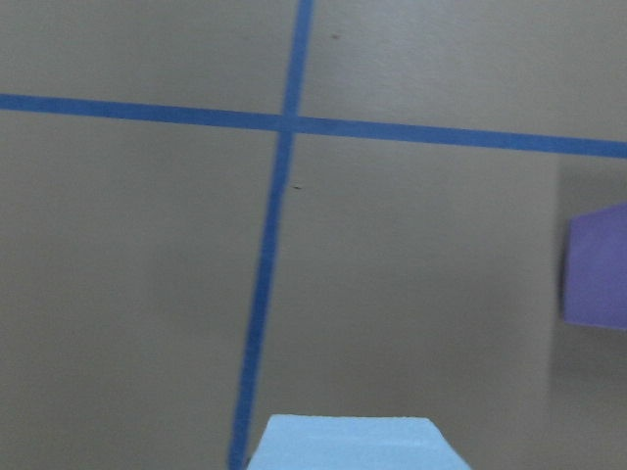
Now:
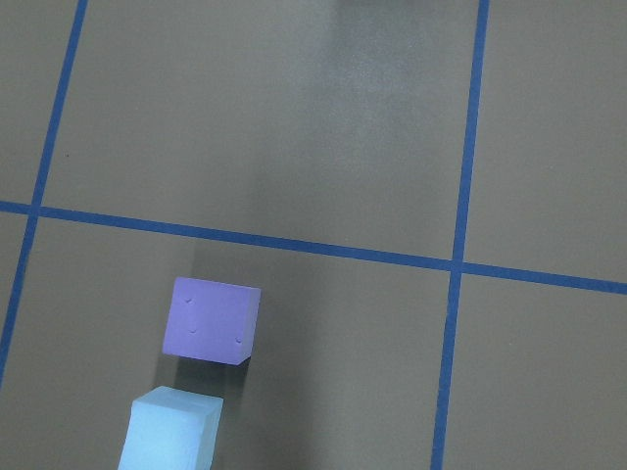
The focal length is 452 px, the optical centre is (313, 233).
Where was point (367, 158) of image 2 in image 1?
out of view
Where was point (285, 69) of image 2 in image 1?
out of view
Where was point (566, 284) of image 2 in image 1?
out of view
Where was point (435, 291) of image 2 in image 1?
out of view
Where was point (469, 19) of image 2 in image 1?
out of view
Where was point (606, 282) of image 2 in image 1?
out of view
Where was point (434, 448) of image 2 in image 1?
out of view
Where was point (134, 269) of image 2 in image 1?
[431, 200]
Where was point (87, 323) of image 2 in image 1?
[365, 290]
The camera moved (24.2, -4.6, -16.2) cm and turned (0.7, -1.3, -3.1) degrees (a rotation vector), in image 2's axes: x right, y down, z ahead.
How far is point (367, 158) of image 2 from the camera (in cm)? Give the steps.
Match in image 1: out of view, so can't triangulate
Depth ≈ 42.7 cm
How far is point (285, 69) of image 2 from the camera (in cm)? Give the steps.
Match in image 1: out of view, so can't triangulate
Depth ≈ 44.1 cm
